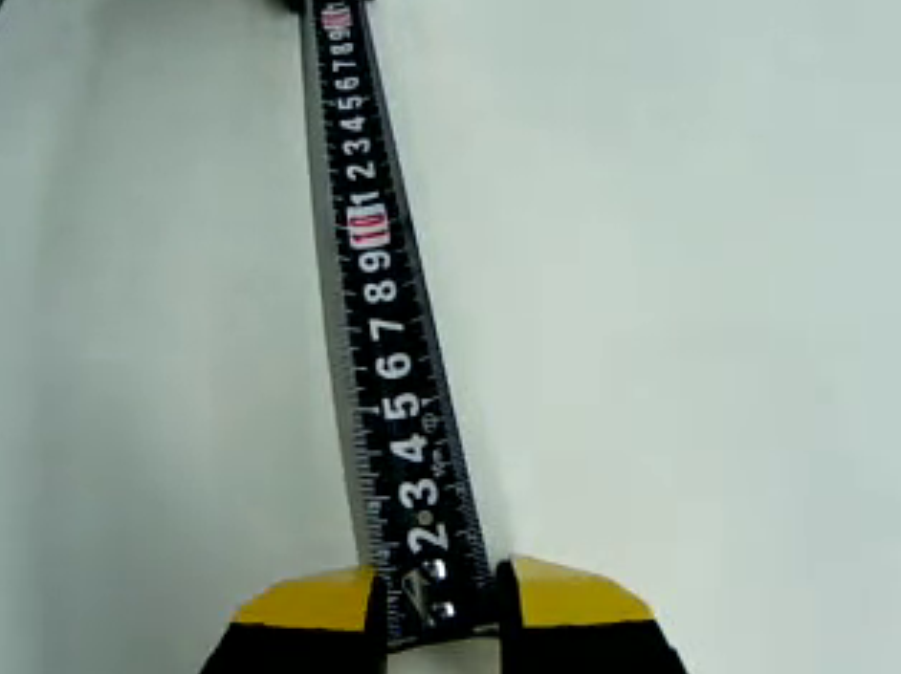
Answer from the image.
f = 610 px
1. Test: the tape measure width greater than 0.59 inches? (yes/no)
yes
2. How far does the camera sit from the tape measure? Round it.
5 inches
